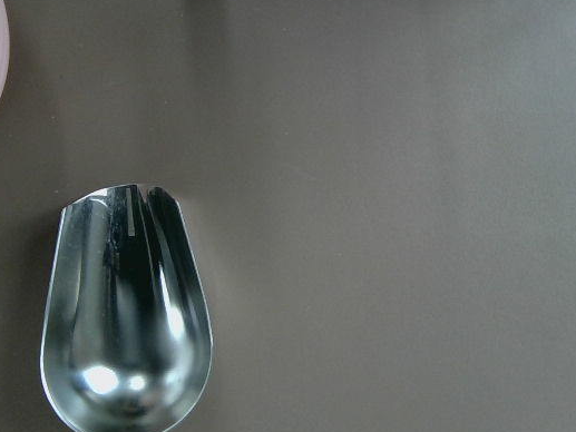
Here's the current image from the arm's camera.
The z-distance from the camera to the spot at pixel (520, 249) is 34.3 centimeters.
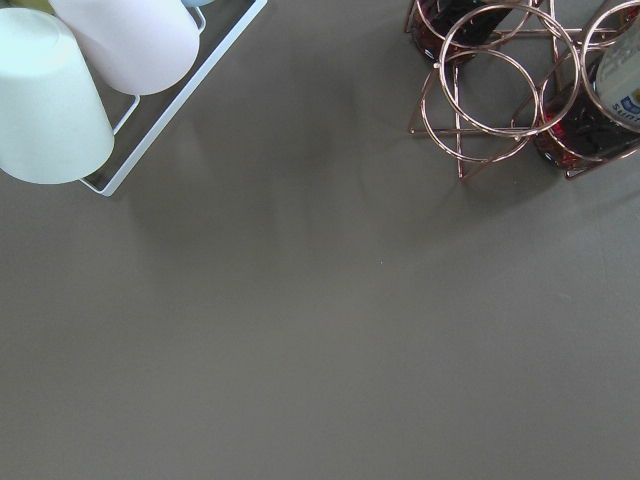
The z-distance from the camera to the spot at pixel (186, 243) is 39.8 centimeters.
